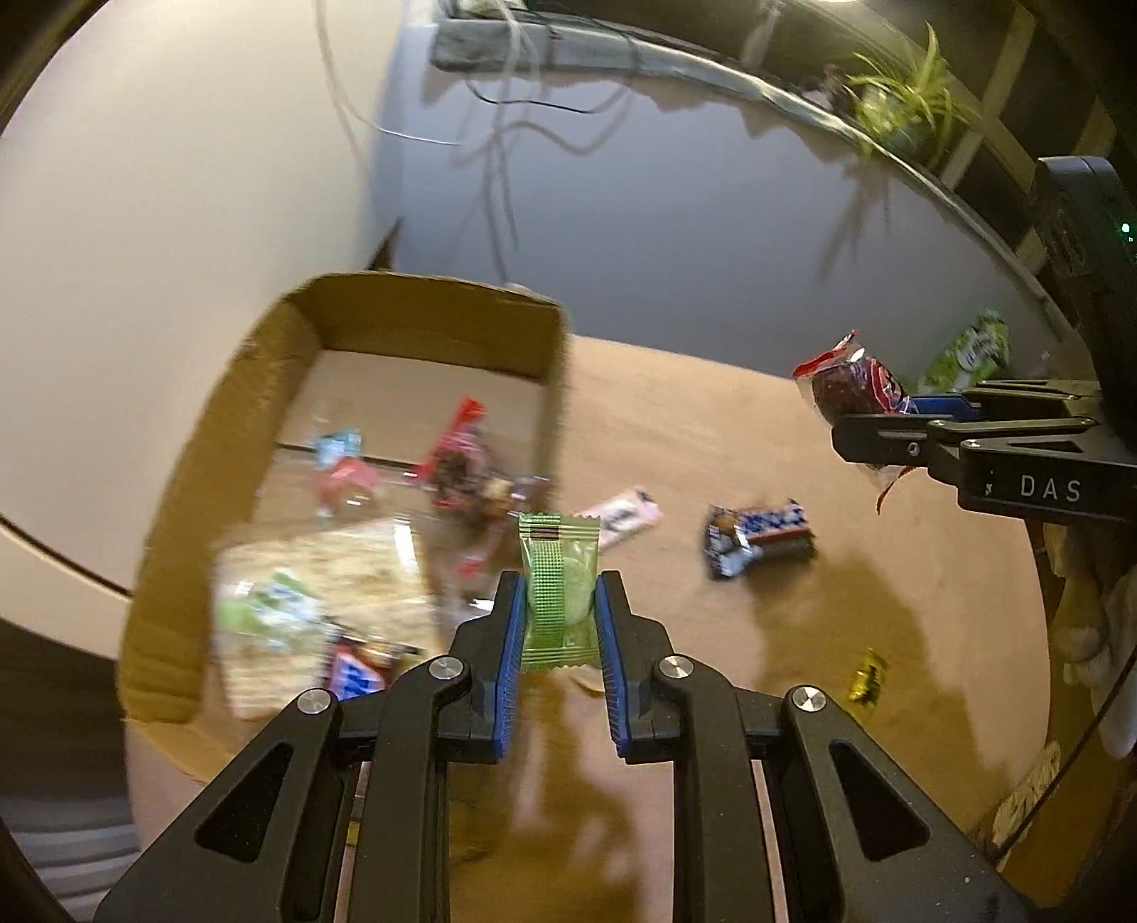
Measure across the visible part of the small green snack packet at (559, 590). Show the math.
True size ≈ 4.6 cm
Endpoints: (559, 513), (559, 668)
Size in pixels = 668 - 513 = 155 px
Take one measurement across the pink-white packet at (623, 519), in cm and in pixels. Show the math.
True size ≈ 2.3 cm
Endpoints: (612, 497), (631, 535)
Size in pixels = √((631 - 612)² + (535 - 497)²) = 42 px
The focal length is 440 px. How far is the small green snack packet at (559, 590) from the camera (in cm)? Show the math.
Distance from the camera = focal length · true size / size in pixels = 440 · 4.6 / 155 = 13.1 cm
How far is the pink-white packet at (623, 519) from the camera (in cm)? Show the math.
Distance from the camera = focal length · true size / size in pixels = 440 · 2.3 / 42 = 24.1 cm
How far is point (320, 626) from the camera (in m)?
0.148
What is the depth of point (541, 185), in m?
0.535
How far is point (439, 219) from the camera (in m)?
0.582
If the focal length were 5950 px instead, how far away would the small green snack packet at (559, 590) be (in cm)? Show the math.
Distance from the camera = focal length · true size / size in pixels = 5950 · 4.6 / 155 = 176.6 cm
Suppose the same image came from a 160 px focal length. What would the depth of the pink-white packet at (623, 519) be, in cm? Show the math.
Distance from the camera = focal length · true size / size in pixels = 160 · 2.3 / 42 = 8.8 cm
